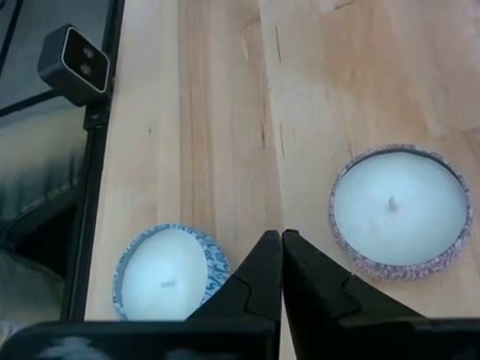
Query: Tell me the width of the tea-light cup @ 401,209 in the real world. [mm]
Result: 60
Query: For the log: distance between the blue-patterned cup @ 133,261 and the tea-light cup @ 401,209 in mm?
Result: 141
Query: From where this photo was taken, how far away is the blue-patterned cup @ 133,261 in mm?
Result: 193
